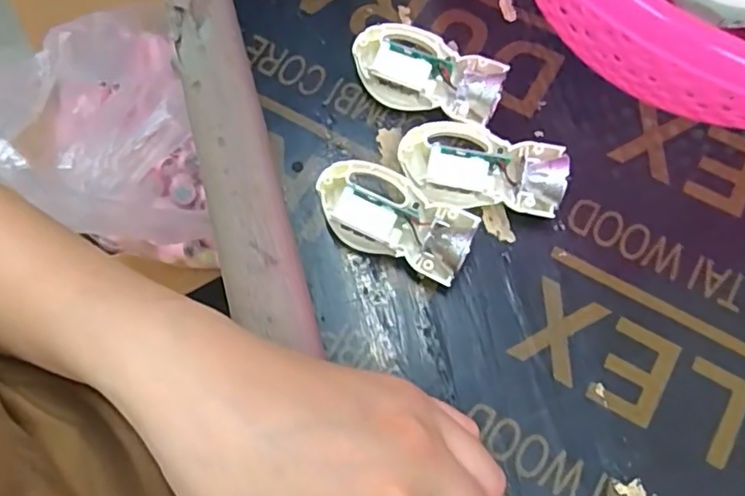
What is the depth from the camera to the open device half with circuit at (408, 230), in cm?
24.3
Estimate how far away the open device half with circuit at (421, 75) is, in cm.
26.0
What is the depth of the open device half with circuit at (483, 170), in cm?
24.7
